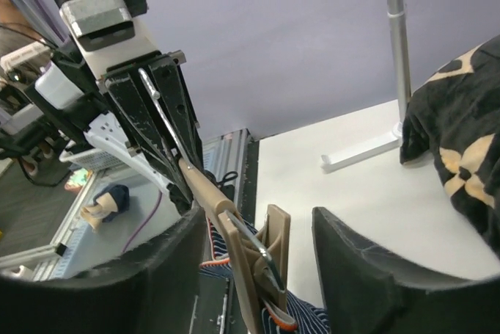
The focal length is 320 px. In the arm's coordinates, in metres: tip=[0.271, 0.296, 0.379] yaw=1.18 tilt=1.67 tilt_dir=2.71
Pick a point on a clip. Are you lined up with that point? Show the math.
Clip: pixel (271, 242)
Where the gripper would land if lowered vertically: below the picture
Error right in the picture ≈ 0.008 m
Error up in the picture ≈ -0.022 m, ignoring height (the point only appears above the landing spot because of the viewpoint)
Picture right, in the arm's axes = (cos(yaw), sin(yaw)) = (cos(1.18), sin(1.18)) = (0.381, 0.925)
Picture up, in the arm's axes = (-sin(yaw), cos(yaw)) = (-0.925, 0.381)
Move = error right · picture right + error up · picture up = 0.008 · (0.381, 0.925) + (-0.022) · (-0.925, 0.381) = (0.023, -0.001) m
Goal = tip + move = (0.271, 0.296) + (0.023, -0.001) = (0.294, 0.295) m
Length of the move = √(0.023² + (-0.001)²) = 0.023 m
Lined up (within 0.02 m)? 0.023 ≥ 0.02, so no
